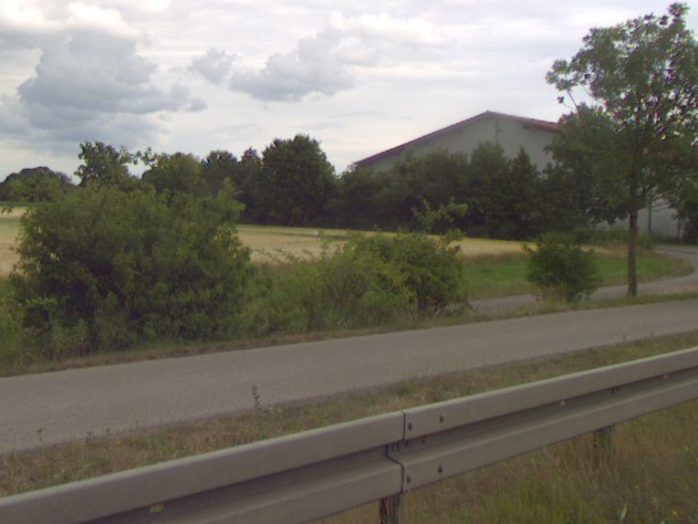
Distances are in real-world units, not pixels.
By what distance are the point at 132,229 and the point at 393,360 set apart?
351 centimetres

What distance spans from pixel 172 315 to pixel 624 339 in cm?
609

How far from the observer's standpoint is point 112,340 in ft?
35.3

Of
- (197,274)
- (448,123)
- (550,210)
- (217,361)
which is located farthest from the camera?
(448,123)

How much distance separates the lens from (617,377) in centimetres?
998

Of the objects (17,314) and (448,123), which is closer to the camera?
(17,314)

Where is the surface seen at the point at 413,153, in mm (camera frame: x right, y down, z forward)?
(4827, -8199, 73597)

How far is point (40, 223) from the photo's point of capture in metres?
10.9

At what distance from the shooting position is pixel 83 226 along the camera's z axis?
1118 centimetres

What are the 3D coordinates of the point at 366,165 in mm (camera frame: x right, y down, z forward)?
(1195, -7319, 73137)

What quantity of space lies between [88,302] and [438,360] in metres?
4.35

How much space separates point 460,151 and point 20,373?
200 feet

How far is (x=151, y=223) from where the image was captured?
1189cm

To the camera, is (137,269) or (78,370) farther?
(137,269)

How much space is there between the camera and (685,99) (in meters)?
21.9

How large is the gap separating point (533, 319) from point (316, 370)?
6949 mm

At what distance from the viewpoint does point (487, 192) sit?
65150mm

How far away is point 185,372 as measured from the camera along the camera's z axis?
899 cm

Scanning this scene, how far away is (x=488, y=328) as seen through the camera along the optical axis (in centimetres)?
1428

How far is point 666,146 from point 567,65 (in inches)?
131

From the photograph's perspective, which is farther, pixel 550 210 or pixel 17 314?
pixel 550 210

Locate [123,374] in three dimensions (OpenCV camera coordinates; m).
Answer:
(-2.18, 1.07, 8.66)

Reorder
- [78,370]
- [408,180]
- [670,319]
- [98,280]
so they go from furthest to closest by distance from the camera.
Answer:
[408,180], [670,319], [98,280], [78,370]
